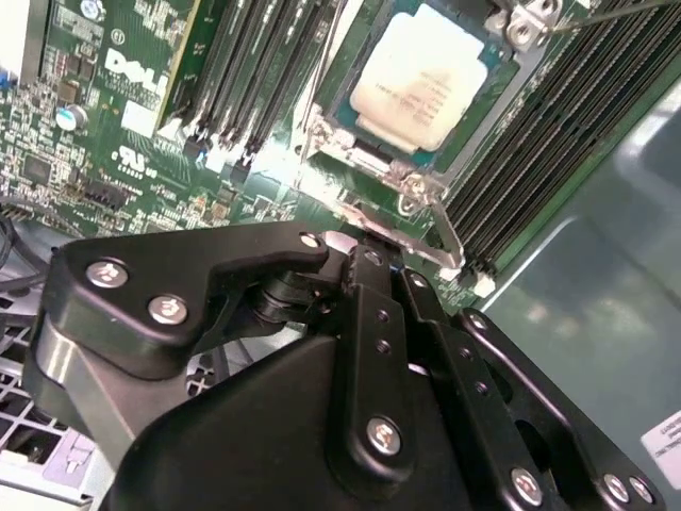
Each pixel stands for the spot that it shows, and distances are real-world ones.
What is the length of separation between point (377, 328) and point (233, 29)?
13.2 cm

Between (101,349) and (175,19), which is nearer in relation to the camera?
(101,349)

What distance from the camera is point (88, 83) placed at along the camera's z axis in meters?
0.17

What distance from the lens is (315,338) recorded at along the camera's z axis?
9.1cm

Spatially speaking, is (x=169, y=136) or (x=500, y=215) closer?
(x=169, y=136)

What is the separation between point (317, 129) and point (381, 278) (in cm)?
8.0

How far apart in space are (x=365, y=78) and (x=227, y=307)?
106mm

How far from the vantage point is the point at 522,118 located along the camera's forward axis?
177 mm

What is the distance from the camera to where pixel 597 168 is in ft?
0.62

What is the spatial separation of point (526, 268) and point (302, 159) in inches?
4.74

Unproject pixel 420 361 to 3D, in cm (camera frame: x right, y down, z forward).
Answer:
(2.0, 2.7, 10.3)

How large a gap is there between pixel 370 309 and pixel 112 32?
15.3 cm

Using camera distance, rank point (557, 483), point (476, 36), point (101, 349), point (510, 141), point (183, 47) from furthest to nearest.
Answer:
point (510, 141) → point (476, 36) → point (183, 47) → point (557, 483) → point (101, 349)

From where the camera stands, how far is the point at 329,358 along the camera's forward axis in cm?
8.7

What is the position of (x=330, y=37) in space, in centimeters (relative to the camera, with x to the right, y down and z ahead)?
(-0.3, -8.3, 16.1)

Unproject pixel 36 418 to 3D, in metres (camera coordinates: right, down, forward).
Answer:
(-0.145, 0.080, 0.200)

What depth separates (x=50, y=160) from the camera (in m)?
0.19

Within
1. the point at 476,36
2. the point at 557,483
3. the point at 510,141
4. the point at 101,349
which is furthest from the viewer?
the point at 510,141

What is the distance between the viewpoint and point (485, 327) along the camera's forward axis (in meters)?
0.12

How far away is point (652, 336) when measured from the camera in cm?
13.7

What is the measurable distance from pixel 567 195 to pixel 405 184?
0.253 ft

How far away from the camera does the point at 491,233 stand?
204 mm

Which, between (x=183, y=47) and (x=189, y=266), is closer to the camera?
(x=189, y=266)
